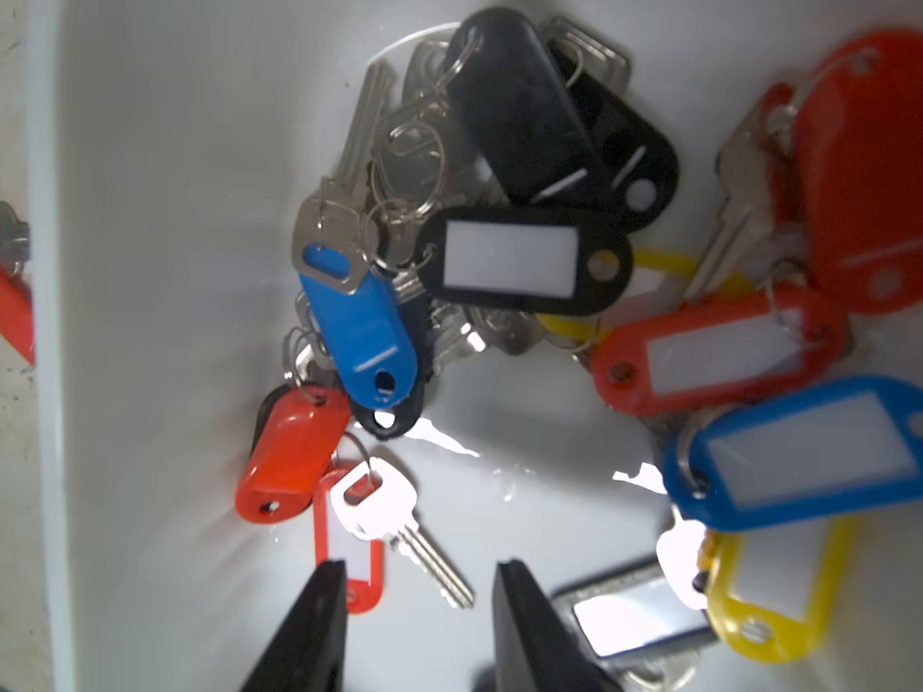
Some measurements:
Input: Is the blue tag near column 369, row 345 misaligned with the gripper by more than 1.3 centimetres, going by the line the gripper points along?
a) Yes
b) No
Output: a
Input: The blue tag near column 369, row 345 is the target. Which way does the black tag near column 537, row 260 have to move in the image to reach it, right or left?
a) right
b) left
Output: b
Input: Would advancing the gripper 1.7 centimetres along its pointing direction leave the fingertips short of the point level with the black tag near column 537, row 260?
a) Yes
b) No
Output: a
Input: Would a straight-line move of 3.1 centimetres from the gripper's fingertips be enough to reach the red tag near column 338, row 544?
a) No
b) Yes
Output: a
